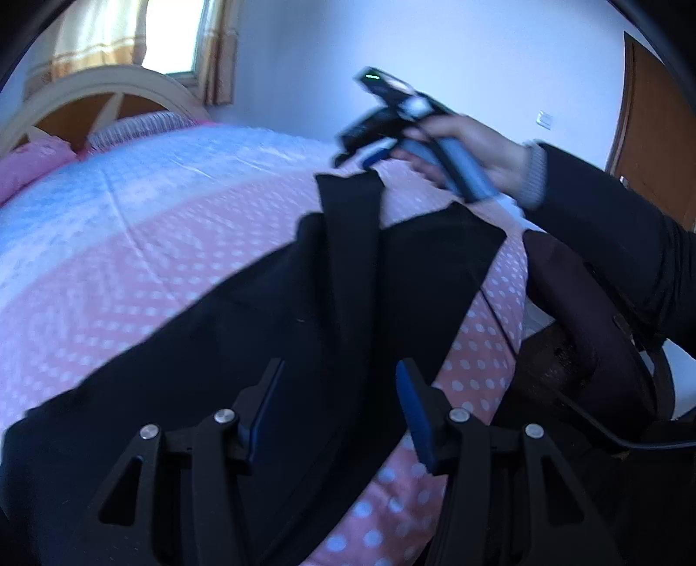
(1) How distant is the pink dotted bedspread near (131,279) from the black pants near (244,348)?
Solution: About 158 mm
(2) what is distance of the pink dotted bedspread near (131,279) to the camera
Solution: About 201 mm
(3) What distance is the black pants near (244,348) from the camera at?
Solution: About 159 mm
